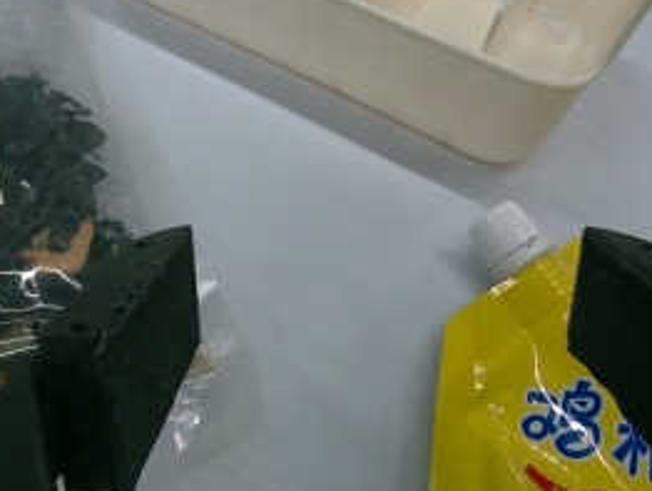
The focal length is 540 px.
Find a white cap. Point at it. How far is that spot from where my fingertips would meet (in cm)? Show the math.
Where the fingertips would meet: at (380, 255), depth ~ 11.2 cm
White cap: at (503, 233), depth ~ 17.1 cm
Ahead = object depth - fingertip depth = 17.1 - 11.2 = 5.9 cm
Right of the fingertips ~ 4.4 cm
Down from the fingertips ~ -0.3 cm
Total distance = sqrt(ahead**2 + right**2 + down**2) = sqrt(5.9**2 + 4.4**2 + (-0.3)**2) = 7.4 cm
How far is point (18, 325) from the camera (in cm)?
14.9
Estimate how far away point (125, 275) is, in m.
0.079
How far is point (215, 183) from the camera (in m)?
0.193
